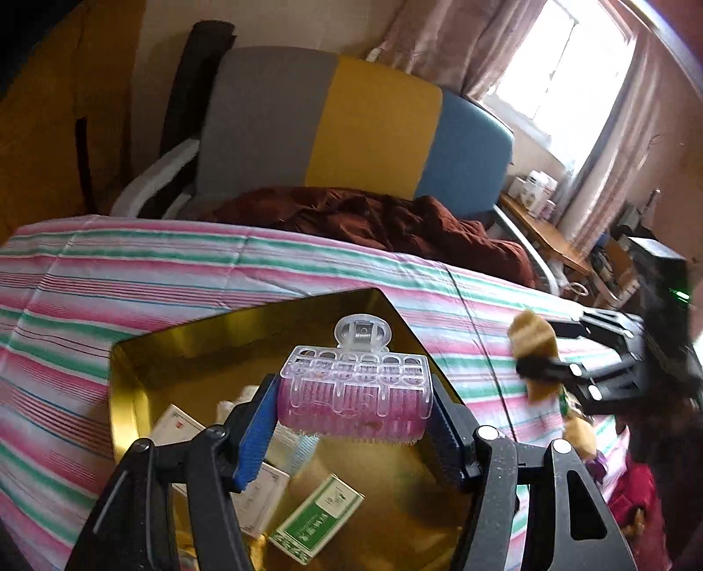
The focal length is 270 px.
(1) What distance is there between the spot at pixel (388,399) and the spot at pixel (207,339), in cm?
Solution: My estimate is 18.8cm.
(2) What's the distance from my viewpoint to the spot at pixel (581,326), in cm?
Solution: 17.2cm or so.
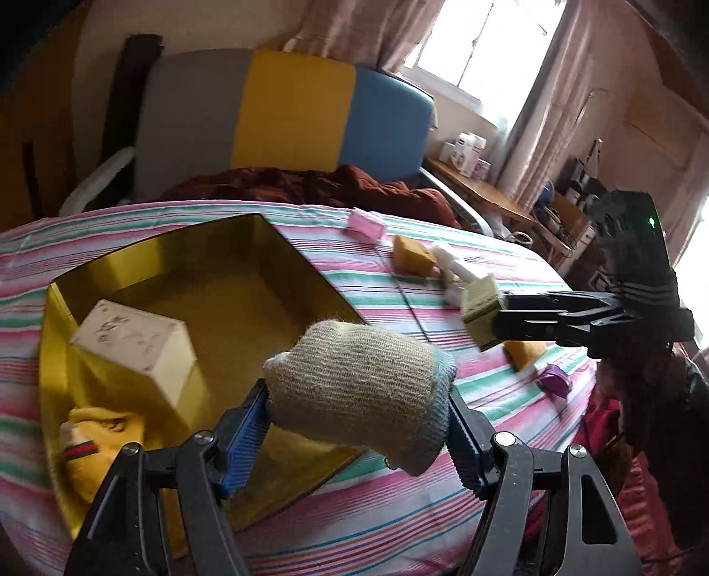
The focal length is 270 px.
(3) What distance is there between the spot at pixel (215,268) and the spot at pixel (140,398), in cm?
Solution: My estimate is 18.0cm.
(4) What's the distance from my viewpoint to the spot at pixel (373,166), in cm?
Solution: 94.0cm or so.
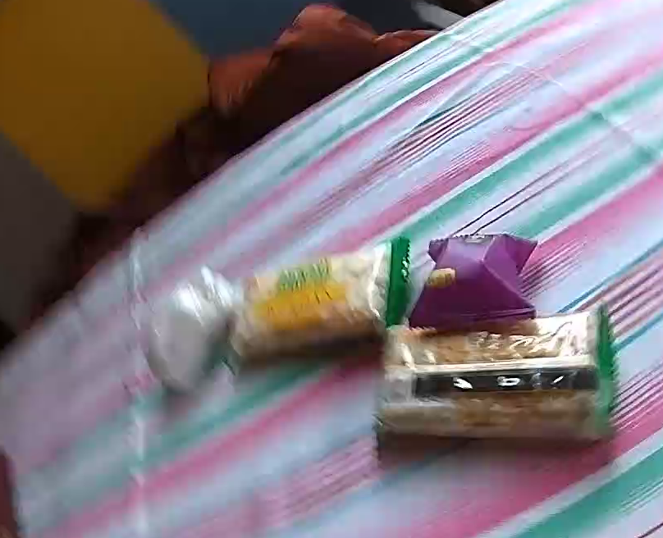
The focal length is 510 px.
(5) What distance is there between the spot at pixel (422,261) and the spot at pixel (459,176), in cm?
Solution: My estimate is 6.4cm.
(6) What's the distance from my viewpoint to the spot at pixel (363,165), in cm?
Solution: 34.7cm or so.
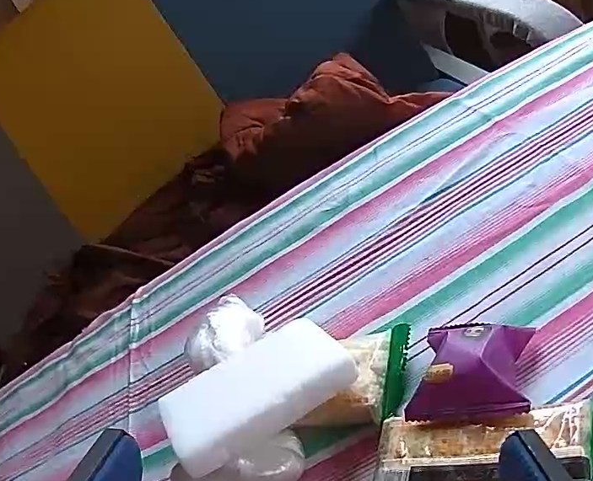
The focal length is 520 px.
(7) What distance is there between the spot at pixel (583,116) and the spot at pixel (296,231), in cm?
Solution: My estimate is 24.2cm.
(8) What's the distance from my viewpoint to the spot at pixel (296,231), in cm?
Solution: 41.3cm or so.
